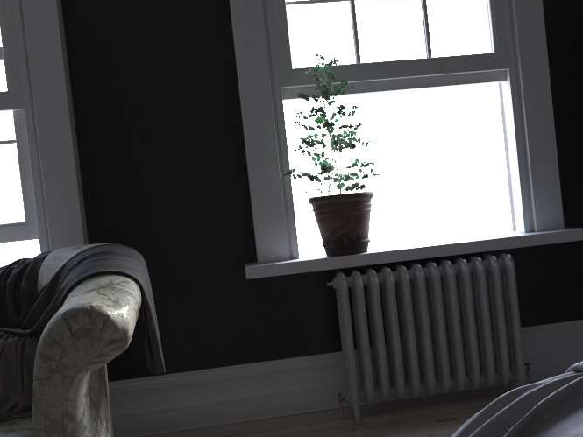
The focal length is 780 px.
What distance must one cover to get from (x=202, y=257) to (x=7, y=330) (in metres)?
1.29

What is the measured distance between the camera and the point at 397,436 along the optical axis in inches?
154

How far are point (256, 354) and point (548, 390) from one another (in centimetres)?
271

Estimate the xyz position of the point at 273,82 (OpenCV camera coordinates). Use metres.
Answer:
(-0.10, -0.78, 4.48)

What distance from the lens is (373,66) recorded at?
4.50 metres

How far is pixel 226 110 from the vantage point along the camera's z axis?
14.9 feet

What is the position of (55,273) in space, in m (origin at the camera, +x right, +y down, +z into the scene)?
(-1.04, 0.25, 3.53)

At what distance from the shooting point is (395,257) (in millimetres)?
4330

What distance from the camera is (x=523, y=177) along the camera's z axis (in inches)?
180

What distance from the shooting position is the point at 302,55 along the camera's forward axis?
450cm

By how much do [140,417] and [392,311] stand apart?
1.56m

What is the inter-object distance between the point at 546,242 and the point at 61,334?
9.11 ft

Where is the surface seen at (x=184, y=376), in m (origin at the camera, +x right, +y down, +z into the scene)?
(-0.61, 0.91, 4.54)

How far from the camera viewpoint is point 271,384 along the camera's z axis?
180 inches

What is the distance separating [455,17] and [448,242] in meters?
1.34

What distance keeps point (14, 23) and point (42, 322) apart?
1.87 m

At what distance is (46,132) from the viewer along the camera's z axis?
4.35m

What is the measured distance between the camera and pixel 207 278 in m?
4.55
